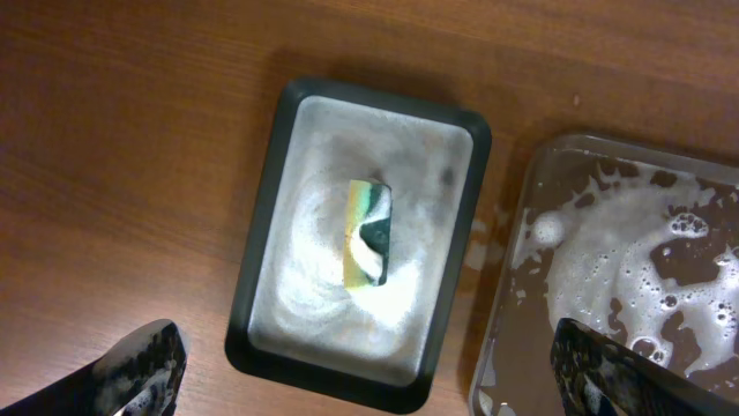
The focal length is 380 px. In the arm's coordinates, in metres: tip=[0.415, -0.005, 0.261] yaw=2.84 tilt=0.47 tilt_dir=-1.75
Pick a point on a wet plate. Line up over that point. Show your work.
Wet plate: at (331, 336)
Spot straight below the gripper: (385, 250)
Offset right in the image: about -0.051 m
Offset up in the image: about -0.088 m
Image right, in the arm's axes = (cos(yaw), sin(yaw)) = (cos(2.84), sin(2.84)) = (-0.955, 0.297)
Image up, in the arm's axes = (-sin(yaw), cos(yaw)) = (-0.297, -0.955)
Move = offset right * image right + offset up * image up = -0.051 * (-0.955, 0.297) + (-0.088) * (-0.297, -0.955) = (0.075, 0.069) m
Target = tip + move = (0.415, -0.005) + (0.075, 0.069) = (0.490, 0.064) m
Length of the move = sqrt(0.075^2 + 0.069^2) = 0.102 m
Lined up already (within 0.02 m)? 0.102 >= 0.02, so no
